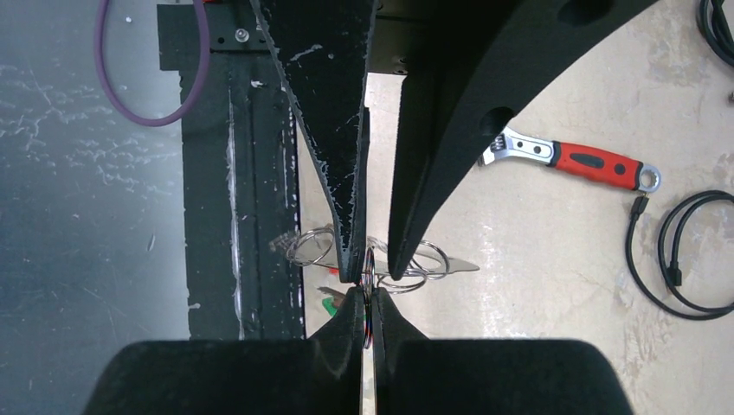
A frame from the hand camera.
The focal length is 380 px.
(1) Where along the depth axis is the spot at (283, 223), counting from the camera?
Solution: Approximately 38.5 centimeters.
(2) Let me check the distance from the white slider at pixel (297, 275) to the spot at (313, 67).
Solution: No white slider visible.
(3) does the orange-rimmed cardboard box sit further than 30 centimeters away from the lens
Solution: No orange-rimmed cardboard box in view.
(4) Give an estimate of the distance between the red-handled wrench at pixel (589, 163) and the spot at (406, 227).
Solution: Approximately 36.8 centimeters.
